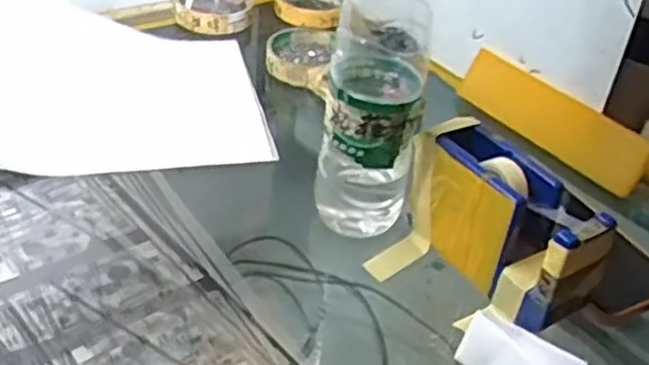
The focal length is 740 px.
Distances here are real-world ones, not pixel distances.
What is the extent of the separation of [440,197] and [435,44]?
0.304 m

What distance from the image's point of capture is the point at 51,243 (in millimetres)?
496

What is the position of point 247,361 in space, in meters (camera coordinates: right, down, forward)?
(-0.044, 0.103, 0.432)

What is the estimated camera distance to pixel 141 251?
0.495 metres

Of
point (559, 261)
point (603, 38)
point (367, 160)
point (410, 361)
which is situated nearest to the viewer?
point (559, 261)

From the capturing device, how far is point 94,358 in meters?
0.423

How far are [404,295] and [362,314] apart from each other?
0.235ft

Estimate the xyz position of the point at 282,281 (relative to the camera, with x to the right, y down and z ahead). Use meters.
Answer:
(-0.040, 0.094, 0.713)

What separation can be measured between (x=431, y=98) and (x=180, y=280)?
359 mm

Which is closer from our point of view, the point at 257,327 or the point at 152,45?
the point at 257,327

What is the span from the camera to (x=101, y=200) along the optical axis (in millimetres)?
539

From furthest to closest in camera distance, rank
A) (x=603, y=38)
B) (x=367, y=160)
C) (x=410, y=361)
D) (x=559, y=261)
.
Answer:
1. (x=410, y=361)
2. (x=603, y=38)
3. (x=367, y=160)
4. (x=559, y=261)

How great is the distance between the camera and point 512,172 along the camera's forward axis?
0.466 metres

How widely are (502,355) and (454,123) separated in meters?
0.164

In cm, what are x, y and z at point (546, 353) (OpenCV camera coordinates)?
(12.5, 9.6, 42.2)

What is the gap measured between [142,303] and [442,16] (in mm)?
434

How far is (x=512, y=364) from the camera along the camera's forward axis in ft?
1.366

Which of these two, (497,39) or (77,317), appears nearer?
(77,317)

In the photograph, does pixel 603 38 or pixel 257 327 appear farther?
pixel 603 38

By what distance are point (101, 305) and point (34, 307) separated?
39 millimetres

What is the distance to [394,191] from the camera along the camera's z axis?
0.545m

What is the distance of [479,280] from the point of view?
0.492m

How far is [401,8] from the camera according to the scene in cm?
46.3
